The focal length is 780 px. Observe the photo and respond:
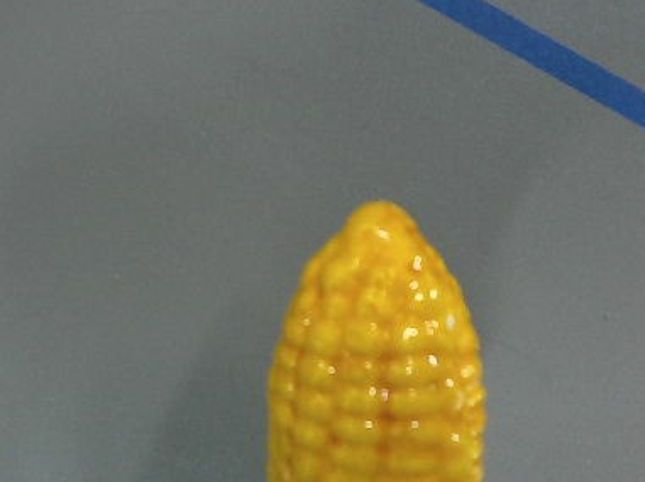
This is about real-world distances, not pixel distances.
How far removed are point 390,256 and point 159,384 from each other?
0.122 m

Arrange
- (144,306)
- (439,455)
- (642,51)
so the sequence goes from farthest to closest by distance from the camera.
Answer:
(144,306) → (642,51) → (439,455)

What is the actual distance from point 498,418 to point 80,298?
0.492ft

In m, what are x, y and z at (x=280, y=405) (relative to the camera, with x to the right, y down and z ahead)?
(-0.010, 0.039, 0.187)

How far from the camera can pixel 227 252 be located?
26.7 cm

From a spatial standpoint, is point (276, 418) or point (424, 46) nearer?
point (276, 418)

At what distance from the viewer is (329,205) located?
26.2 centimetres

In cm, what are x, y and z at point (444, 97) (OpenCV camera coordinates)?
(4.0, -4.7, 25.4)

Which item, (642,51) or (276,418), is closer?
(276,418)

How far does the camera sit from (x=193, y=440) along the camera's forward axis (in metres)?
0.280

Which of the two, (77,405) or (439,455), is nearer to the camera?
(439,455)

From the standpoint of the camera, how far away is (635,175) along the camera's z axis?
25.7 cm

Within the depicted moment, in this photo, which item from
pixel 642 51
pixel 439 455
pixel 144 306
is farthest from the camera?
pixel 144 306

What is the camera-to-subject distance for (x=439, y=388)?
0.177 m

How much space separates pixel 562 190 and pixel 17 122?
184 mm

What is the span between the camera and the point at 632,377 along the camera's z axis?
0.269 metres

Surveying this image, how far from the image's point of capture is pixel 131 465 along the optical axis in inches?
11.12

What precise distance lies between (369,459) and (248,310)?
10.5 centimetres

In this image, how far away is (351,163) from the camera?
25.9 cm

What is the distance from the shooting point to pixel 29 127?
26.1 cm

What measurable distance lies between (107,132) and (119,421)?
10.2 cm

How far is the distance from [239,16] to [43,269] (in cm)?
11.1

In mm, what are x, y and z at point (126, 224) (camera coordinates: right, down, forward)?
(-67, -6, 266)
